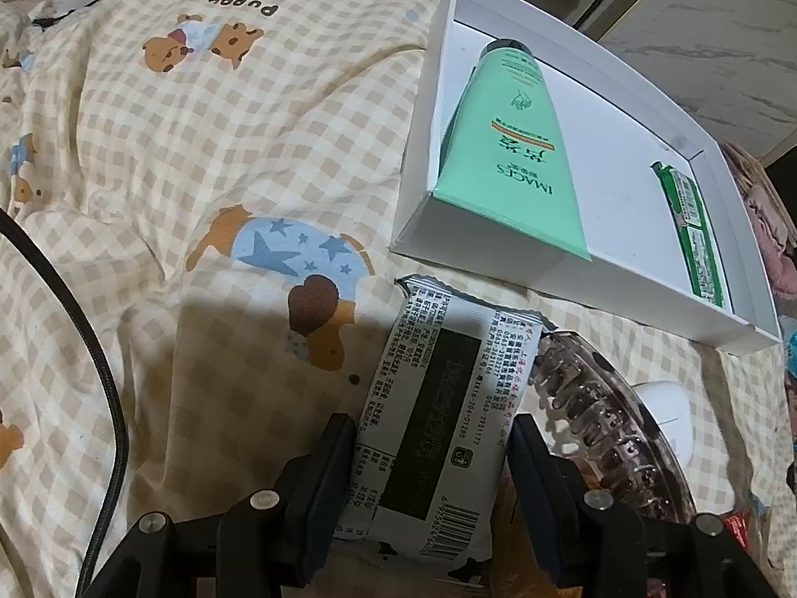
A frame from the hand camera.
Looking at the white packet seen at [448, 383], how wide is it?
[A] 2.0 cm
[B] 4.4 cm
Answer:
[B]
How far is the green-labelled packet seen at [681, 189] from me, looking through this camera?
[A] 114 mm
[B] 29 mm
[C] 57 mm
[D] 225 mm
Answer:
[D]
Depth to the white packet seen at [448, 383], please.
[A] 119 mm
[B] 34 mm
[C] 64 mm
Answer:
[A]
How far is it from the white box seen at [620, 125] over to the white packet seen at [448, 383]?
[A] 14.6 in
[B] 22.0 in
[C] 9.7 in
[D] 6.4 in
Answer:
[C]
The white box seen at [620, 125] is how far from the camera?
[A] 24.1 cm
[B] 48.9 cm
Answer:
[A]
